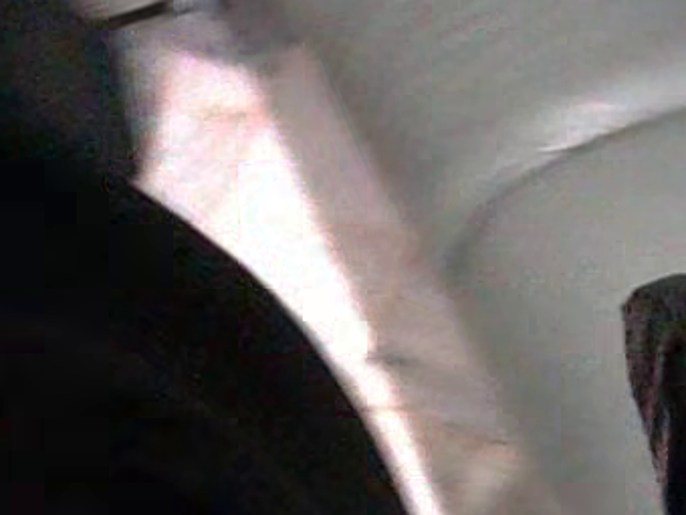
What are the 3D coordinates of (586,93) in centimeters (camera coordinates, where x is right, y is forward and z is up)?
(14.0, 46.5, 9.4)

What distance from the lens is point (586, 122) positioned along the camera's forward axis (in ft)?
1.50

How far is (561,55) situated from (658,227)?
12.6cm

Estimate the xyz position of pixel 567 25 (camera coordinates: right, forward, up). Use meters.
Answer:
(0.137, 0.492, 0.141)

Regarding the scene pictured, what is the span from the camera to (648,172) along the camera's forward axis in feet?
1.43

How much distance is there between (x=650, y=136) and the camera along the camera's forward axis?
451 mm

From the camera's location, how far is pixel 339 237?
0.93m

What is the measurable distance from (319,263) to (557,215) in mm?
509

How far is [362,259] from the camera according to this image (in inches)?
36.09

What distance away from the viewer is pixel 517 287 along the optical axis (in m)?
0.43

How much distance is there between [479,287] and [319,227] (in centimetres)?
50.9

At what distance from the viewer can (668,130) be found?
1.487 ft

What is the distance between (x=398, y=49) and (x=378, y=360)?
41.8 cm

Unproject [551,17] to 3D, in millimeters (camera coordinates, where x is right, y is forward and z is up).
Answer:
(128, 496, 147)

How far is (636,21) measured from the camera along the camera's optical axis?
1.626 feet

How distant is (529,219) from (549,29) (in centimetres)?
13.2

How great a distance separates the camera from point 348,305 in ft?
2.92
